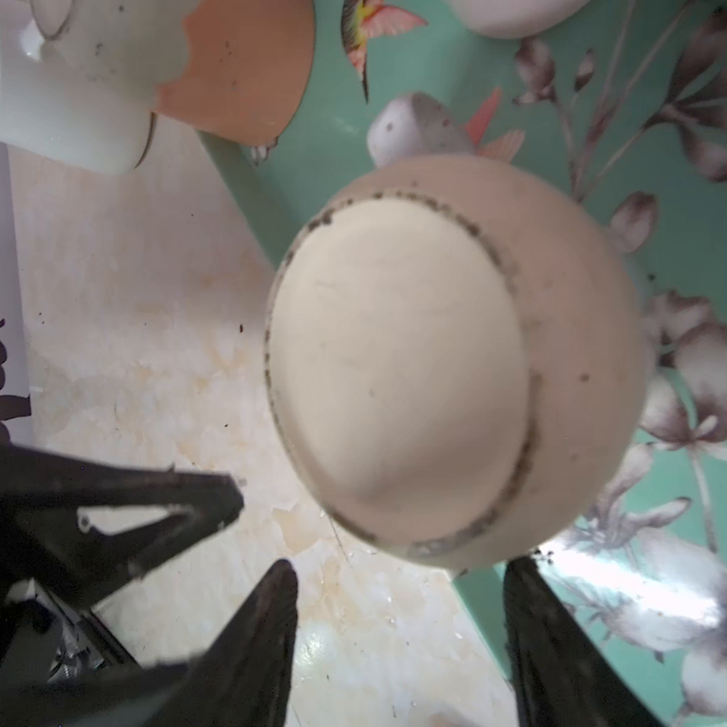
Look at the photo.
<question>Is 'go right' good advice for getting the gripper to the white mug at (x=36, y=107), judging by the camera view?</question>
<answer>no</answer>
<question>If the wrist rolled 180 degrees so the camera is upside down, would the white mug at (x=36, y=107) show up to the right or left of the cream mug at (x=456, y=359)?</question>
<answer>right</answer>
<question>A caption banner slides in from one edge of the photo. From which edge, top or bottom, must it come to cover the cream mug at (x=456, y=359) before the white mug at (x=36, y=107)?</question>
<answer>bottom</answer>
